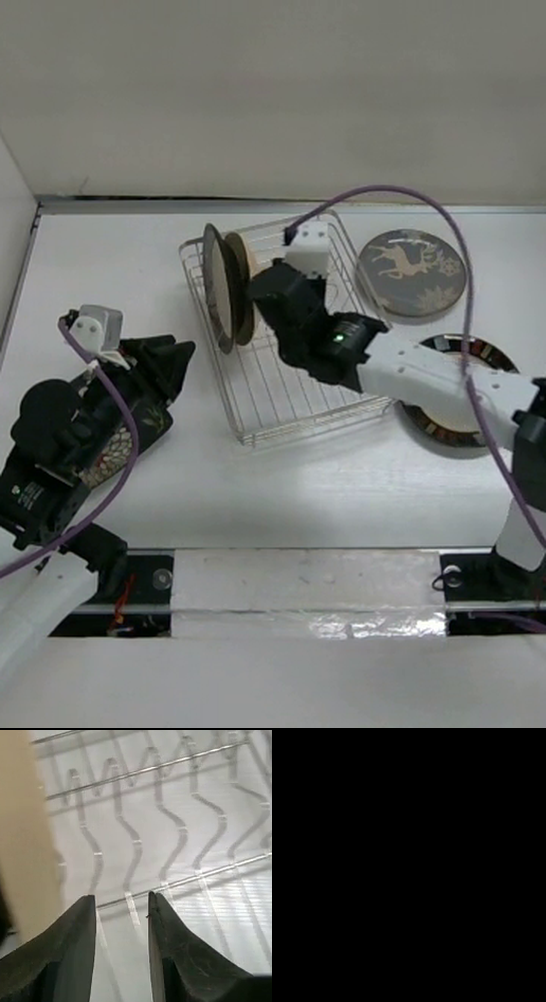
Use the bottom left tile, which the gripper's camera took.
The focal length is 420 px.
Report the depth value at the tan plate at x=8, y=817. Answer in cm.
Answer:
19.3
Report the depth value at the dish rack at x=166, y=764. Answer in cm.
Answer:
39.7
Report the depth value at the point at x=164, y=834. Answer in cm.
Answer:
37.7
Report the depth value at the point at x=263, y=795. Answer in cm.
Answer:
38.4
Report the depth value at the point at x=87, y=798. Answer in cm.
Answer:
39.1
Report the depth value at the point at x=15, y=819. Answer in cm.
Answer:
20.2
